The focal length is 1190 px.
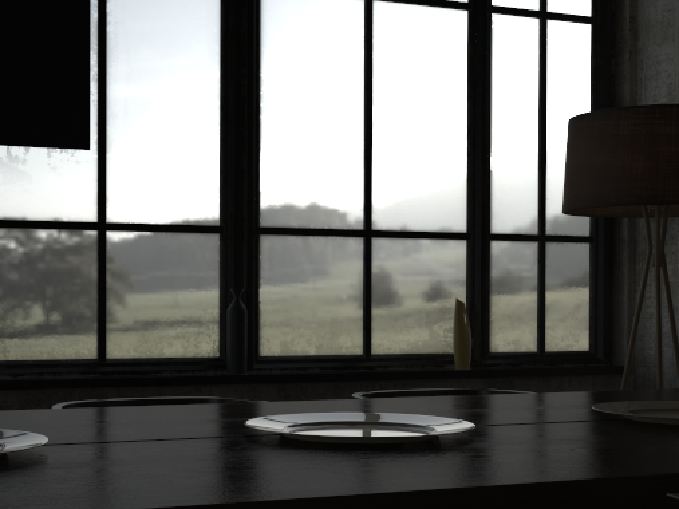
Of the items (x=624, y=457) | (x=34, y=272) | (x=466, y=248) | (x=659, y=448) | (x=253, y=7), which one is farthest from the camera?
(x=466, y=248)

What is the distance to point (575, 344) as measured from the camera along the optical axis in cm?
568

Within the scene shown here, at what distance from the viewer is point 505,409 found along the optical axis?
338cm

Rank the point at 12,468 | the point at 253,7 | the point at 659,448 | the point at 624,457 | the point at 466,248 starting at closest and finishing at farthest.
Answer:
the point at 12,468, the point at 624,457, the point at 659,448, the point at 253,7, the point at 466,248

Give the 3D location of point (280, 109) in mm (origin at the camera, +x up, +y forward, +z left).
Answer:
(612, 5043, 251)

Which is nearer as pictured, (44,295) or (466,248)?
(44,295)

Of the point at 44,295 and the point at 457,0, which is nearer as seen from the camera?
the point at 44,295

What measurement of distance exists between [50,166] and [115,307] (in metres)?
0.61

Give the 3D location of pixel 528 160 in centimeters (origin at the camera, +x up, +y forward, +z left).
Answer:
(43, 559, -87)

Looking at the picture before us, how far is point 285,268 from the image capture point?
5.03m

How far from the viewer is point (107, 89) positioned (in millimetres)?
4714

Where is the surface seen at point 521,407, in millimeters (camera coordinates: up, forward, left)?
(-441, 3431, -521)

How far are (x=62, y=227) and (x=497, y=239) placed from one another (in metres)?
2.01

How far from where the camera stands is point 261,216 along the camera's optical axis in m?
4.99

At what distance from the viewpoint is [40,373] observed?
14.8ft

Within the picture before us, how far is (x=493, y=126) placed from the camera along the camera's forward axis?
551cm

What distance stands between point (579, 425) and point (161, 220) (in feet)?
7.61

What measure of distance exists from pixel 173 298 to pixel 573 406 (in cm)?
191

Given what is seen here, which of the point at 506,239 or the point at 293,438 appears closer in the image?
the point at 293,438

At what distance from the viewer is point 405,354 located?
5.27 m

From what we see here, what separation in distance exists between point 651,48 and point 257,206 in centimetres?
205

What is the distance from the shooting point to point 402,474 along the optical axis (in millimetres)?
2098

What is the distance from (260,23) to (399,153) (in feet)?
2.75
